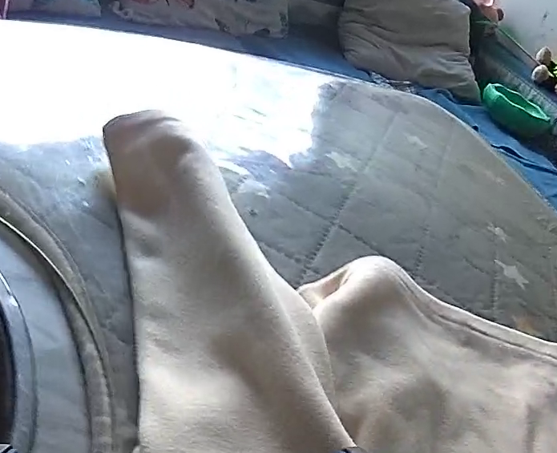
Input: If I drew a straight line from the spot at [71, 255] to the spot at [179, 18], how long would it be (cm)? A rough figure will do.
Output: 155 centimetres.
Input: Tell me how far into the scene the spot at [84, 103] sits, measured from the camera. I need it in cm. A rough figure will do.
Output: 35 centimetres.
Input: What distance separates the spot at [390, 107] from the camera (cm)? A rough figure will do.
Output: 58 centimetres.
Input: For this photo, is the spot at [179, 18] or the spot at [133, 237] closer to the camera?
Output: The spot at [133, 237].
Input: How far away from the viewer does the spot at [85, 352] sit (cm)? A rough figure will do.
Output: 20 centimetres.
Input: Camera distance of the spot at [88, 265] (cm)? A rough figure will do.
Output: 24 centimetres.
